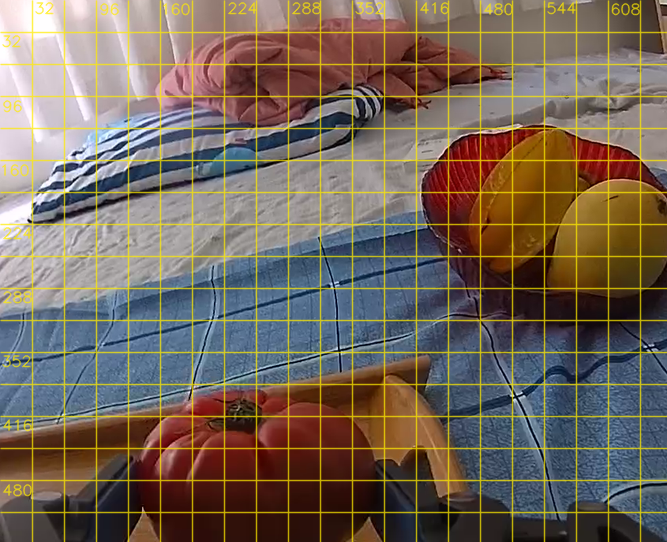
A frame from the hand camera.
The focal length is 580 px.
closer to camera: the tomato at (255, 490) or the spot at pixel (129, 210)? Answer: tomato at (255, 490)
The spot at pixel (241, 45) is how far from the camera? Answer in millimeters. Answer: 1054
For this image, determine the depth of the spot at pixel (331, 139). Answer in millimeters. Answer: 1039
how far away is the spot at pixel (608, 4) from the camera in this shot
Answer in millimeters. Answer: 1512
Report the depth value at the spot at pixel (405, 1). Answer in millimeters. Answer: 1490
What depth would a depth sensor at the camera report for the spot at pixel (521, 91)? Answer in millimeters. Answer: 1131
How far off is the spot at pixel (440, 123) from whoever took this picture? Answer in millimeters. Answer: 1051
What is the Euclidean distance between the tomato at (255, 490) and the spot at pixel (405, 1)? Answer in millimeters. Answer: 1599
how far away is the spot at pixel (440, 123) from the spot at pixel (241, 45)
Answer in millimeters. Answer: 398
